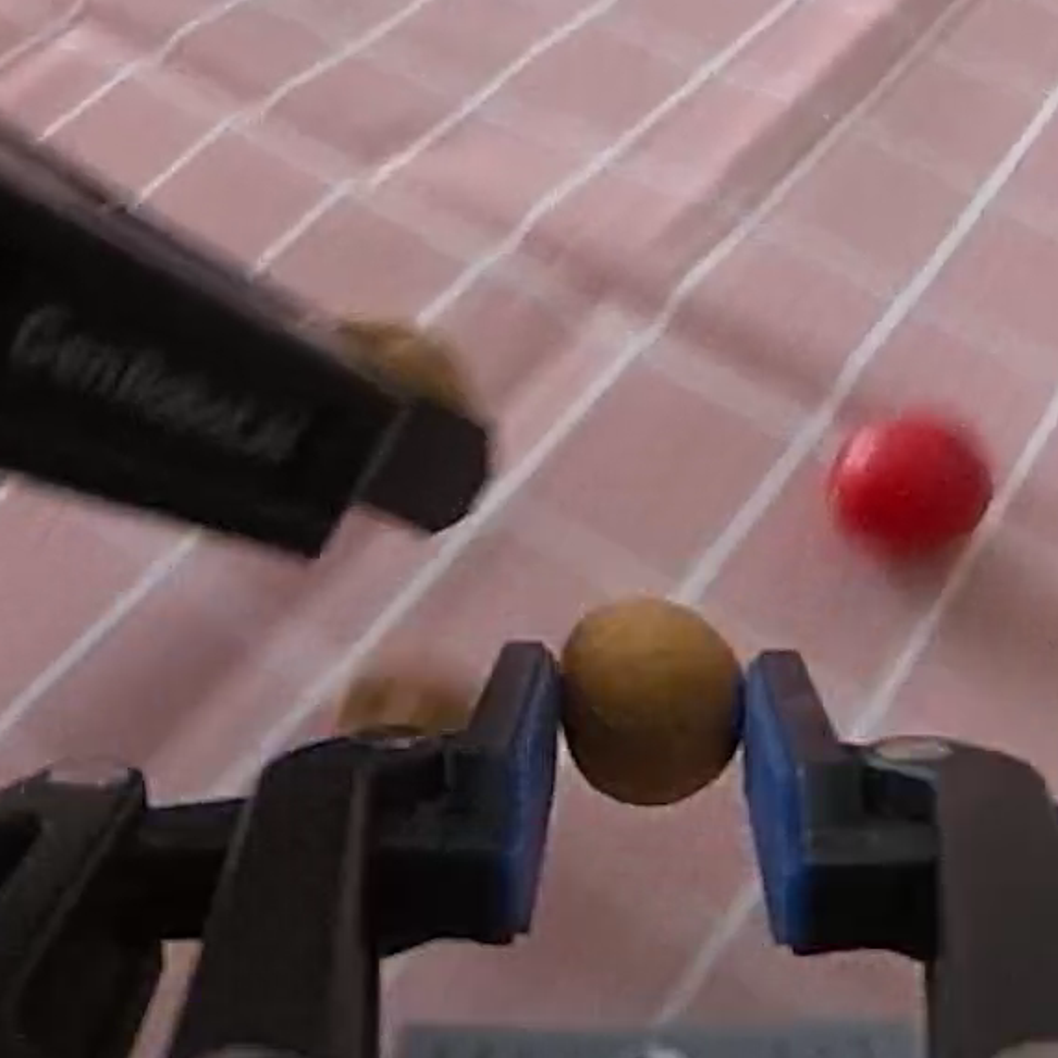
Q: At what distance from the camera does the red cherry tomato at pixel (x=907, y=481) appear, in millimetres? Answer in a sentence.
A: Looking through the camera, the red cherry tomato at pixel (x=907, y=481) is about 232 millimetres away.
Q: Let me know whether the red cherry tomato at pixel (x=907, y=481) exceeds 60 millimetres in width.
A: No
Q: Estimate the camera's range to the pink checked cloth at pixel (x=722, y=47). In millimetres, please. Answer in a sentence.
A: The distance from the camera to the pink checked cloth at pixel (x=722, y=47) is 342 millimetres.
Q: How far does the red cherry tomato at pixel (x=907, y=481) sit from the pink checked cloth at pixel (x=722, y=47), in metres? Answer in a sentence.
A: The straight-line distance between the pink checked cloth at pixel (x=722, y=47) and the red cherry tomato at pixel (x=907, y=481) is 0.150 metres.
